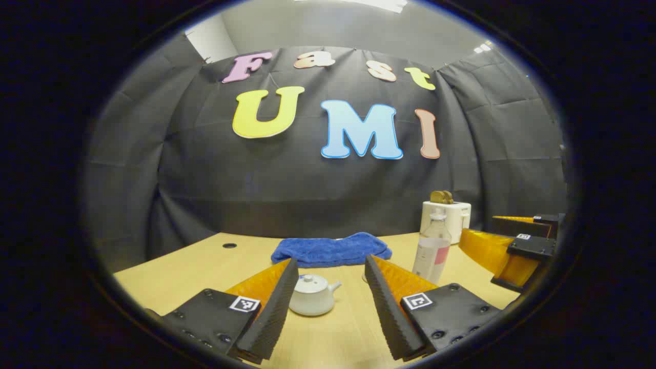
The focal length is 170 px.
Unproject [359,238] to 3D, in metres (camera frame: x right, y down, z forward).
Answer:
(0.107, 0.197, 0.538)

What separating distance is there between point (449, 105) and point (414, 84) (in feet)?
0.917

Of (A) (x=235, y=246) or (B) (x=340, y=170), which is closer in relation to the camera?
(A) (x=235, y=246)

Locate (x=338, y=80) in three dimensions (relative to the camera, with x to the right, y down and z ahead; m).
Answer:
(0.056, -0.668, 0.706)

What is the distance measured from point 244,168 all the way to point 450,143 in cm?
111.0

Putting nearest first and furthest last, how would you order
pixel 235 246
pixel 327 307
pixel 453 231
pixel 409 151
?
pixel 327 307 < pixel 453 231 < pixel 235 246 < pixel 409 151

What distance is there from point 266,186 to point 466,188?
1.049 metres

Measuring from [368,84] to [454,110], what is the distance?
59.7 cm

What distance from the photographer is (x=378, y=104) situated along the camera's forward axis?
70.9cm

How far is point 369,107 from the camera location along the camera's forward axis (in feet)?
2.336

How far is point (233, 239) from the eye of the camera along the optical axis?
58.1cm

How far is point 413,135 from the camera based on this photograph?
718 mm

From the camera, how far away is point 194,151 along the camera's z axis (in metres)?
0.600

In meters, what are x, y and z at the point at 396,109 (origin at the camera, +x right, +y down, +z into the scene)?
(0.359, -0.473, 0.715)

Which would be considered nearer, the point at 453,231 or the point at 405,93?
the point at 453,231

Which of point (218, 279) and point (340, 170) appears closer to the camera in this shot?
point (218, 279)

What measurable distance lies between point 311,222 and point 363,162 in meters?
0.371

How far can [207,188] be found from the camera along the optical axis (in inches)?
24.60

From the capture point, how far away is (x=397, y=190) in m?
0.713

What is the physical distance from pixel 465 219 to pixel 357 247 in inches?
16.84

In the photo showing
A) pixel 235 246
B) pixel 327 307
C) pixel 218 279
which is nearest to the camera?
pixel 327 307

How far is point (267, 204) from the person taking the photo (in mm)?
668

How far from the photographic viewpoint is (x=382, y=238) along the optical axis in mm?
655
